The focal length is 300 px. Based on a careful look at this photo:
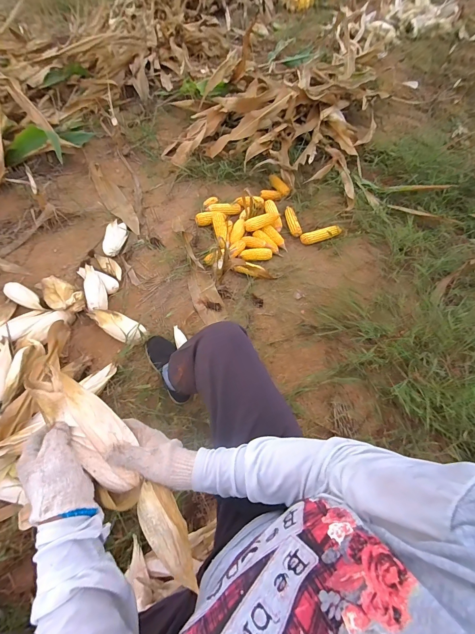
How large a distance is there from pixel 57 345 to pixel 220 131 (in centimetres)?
134.0

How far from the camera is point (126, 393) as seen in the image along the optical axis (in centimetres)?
93.3

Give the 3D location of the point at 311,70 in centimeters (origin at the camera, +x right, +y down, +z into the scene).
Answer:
(48.5, -160.9, 194.4)

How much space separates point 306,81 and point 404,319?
1585 mm

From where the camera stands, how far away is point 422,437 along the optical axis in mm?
895

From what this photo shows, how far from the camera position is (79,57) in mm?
1804

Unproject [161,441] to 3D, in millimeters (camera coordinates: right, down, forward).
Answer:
(-117, 190, 454)

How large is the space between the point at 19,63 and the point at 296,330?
1.913 m

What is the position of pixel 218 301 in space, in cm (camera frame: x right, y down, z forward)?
(-7.3, -5.8, 113.8)

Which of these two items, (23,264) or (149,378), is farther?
(23,264)

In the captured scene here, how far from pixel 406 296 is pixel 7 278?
152.9cm

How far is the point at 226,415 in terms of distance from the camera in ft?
1.786

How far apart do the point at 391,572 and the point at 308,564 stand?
3.09 inches

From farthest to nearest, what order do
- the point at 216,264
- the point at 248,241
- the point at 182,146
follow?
the point at 182,146, the point at 248,241, the point at 216,264

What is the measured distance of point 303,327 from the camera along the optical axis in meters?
1.102

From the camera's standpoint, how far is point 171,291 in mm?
1147

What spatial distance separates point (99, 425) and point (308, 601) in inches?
12.50

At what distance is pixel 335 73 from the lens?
78.10 inches

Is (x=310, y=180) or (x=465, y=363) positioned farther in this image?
(x=310, y=180)

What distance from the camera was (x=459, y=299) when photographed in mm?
1175

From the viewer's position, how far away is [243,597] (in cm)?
27.7

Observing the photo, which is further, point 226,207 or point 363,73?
point 363,73

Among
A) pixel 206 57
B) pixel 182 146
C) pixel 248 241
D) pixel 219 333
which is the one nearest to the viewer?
pixel 219 333
